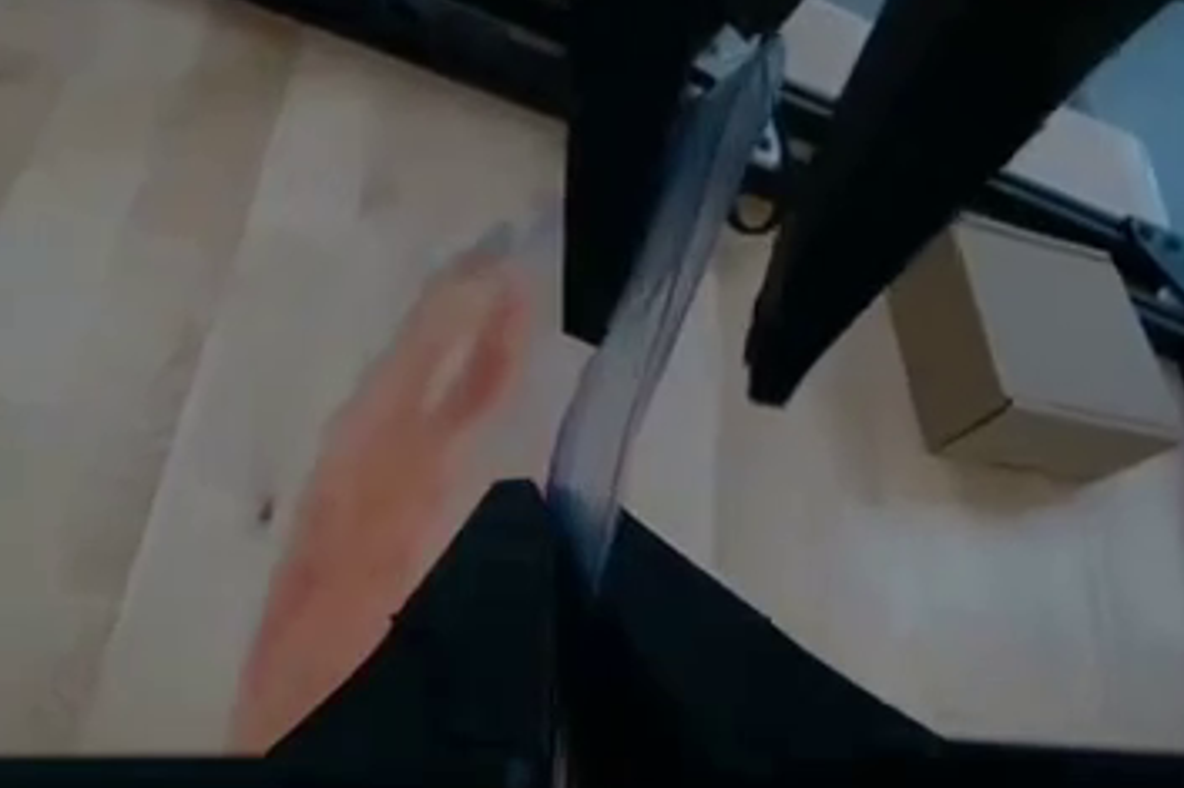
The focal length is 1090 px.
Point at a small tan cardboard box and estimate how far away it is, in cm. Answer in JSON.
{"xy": [1038, 380], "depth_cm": 48.3}
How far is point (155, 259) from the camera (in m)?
0.417
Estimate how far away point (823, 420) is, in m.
0.495
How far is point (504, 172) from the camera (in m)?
0.505
